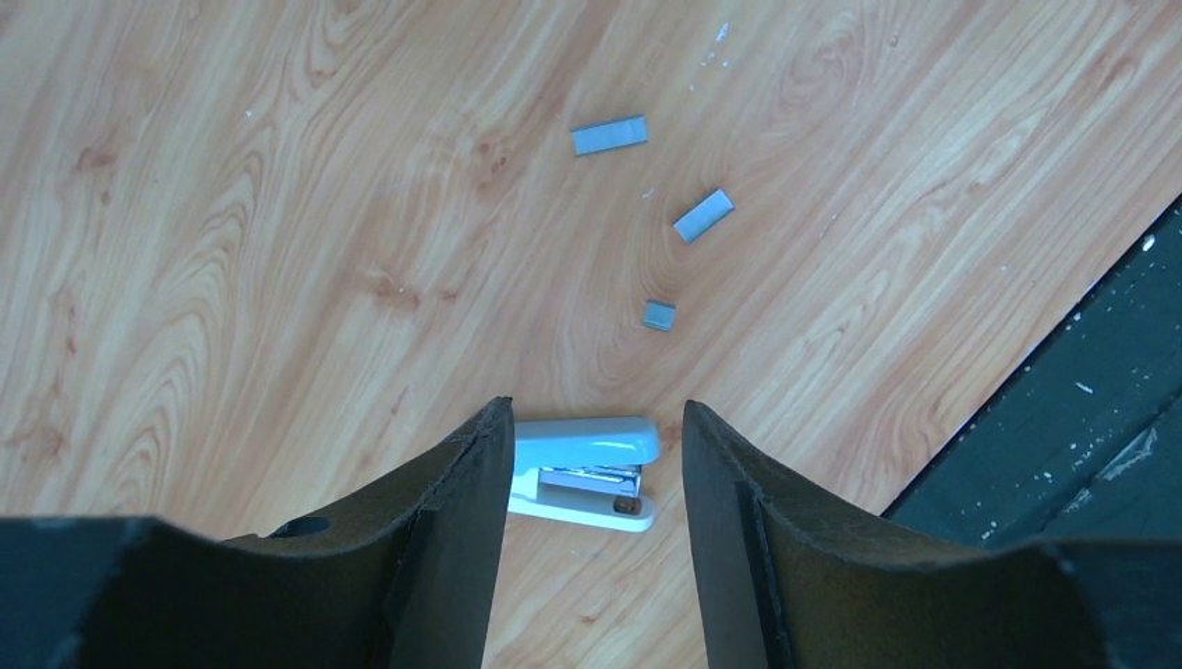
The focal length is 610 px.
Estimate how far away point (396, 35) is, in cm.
29.3
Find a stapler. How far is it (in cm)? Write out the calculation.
Position in the image: (584, 456)
Opposite edges: (580, 522), (587, 418)
Apparent size = √((587 − 580)² + (522 − 418)²) = 104 px
True size ≈ 5.4 cm
Distance = focal length × true size / apparent size = 610 × 5.4 / 104 = 31.7 cm
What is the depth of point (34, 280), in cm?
35.1
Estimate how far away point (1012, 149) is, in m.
0.272
